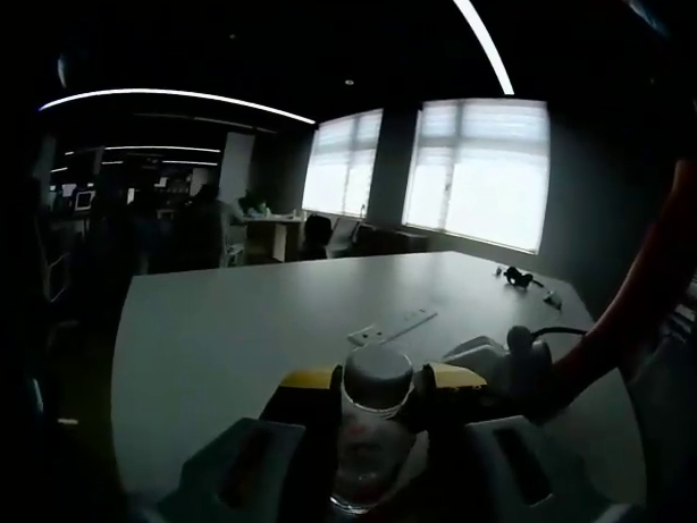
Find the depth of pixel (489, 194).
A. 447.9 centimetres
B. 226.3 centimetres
B.
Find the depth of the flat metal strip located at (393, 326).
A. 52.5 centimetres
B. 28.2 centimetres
A.
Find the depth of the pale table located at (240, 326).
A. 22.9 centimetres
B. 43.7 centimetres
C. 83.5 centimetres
B.
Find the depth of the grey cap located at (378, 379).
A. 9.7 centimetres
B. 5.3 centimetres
A.
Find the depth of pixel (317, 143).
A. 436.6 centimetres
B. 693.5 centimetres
A.
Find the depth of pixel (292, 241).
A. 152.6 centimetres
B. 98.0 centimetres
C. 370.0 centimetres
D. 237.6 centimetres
C.
